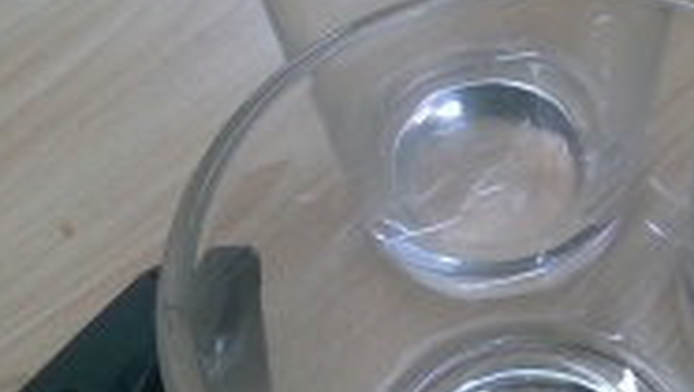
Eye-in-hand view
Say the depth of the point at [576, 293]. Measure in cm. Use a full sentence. The point at [576, 293] has a depth from the camera of 12.9 centimeters.
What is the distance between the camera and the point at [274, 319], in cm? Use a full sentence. From the viewpoint of this photo, the point at [274, 319] is 9.8 centimeters away.
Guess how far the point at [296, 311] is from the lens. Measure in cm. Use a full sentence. The distance from the camera to the point at [296, 311] is 10.3 centimeters.
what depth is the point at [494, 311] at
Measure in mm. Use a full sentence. Looking through the camera, the point at [494, 311] is about 134 millimeters away.
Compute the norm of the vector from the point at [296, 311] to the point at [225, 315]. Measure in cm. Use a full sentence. The vector from the point at [296, 311] to the point at [225, 315] has a length of 2.0 centimeters.
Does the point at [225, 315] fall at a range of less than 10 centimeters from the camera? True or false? True.
